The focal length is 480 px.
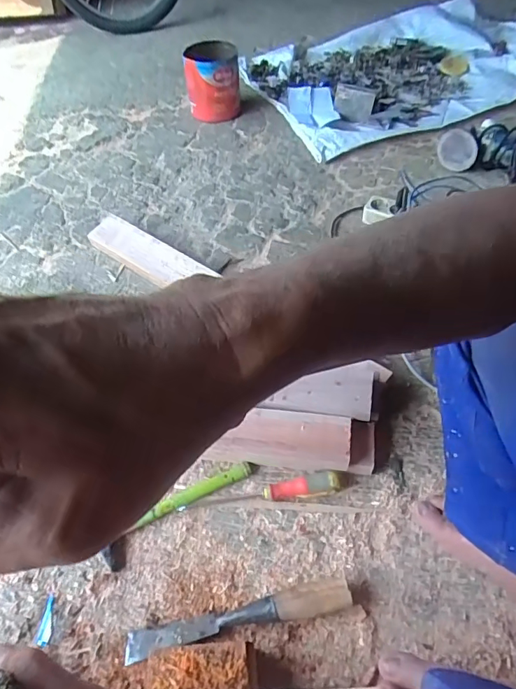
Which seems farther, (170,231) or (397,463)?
(170,231)

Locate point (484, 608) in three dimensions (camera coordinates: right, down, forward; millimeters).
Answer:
(285, 333, 591)

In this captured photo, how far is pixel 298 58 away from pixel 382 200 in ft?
2.439

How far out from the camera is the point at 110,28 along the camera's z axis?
1.683 meters

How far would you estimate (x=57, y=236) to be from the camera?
1.076 meters

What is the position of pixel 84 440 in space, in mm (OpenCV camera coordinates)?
(-44, 24, 120)

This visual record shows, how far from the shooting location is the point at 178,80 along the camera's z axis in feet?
4.757

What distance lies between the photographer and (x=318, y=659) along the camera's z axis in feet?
1.848

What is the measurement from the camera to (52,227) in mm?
1096

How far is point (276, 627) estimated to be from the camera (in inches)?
23.03

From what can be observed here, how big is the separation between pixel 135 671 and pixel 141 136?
1209 mm

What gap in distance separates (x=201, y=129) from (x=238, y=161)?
15.5cm

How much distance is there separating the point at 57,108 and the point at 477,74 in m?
1.283

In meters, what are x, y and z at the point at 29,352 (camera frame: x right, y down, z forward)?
(-0.058, 0.002, 0.120)

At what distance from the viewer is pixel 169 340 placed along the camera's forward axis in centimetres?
14.2

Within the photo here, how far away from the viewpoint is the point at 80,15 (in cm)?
168.9

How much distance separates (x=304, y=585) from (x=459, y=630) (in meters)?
0.197

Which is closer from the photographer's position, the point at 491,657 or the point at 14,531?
the point at 14,531

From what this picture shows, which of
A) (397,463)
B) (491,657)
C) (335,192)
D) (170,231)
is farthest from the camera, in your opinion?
(335,192)

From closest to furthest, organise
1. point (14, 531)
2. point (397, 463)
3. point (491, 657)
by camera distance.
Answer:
point (14, 531), point (491, 657), point (397, 463)

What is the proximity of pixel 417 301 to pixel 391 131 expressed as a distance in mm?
1234

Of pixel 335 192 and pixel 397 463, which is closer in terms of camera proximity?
pixel 397 463

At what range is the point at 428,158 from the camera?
121.3 cm
